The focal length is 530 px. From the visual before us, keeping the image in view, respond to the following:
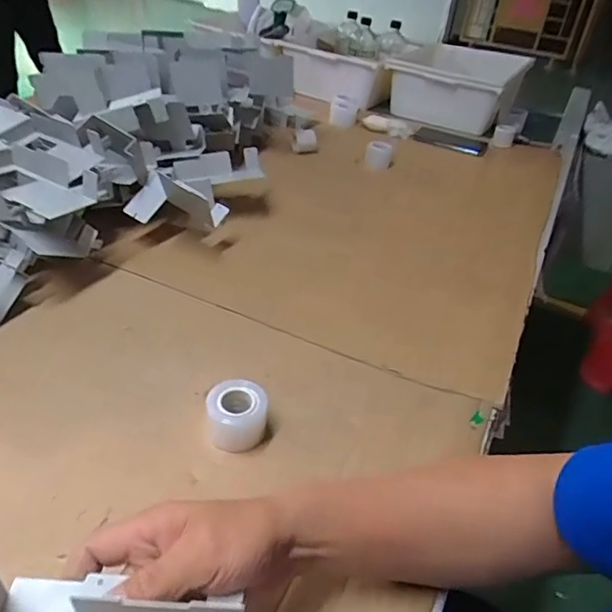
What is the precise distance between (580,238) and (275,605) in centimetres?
135.0

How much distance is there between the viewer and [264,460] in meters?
0.502

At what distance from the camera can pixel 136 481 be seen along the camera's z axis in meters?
0.477

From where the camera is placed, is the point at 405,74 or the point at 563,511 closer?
the point at 563,511

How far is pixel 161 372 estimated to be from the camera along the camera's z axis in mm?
595

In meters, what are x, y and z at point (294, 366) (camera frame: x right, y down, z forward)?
(-0.012, 0.068, 0.599)

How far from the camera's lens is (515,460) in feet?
1.400

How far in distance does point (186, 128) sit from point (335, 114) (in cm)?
49.7

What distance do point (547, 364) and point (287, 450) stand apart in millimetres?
1730

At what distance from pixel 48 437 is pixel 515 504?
16.70 inches

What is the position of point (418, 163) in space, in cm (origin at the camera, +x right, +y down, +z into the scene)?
(23.1, -29.2, 109.1)

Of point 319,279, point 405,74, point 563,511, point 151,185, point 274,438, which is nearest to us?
point 563,511

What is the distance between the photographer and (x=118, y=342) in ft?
2.052

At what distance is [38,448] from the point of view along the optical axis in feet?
1.657

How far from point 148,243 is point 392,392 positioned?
0.443 m

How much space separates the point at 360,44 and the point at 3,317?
1289mm

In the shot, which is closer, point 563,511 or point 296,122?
point 563,511

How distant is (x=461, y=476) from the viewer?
16.07 inches

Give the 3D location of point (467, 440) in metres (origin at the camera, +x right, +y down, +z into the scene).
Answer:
(0.162, 0.135, 0.535)

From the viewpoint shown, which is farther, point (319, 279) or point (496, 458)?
point (319, 279)

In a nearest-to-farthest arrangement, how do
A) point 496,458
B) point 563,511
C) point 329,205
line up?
1. point 563,511
2. point 496,458
3. point 329,205

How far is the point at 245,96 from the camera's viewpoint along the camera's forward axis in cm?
103.9

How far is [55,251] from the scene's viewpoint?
0.629 m
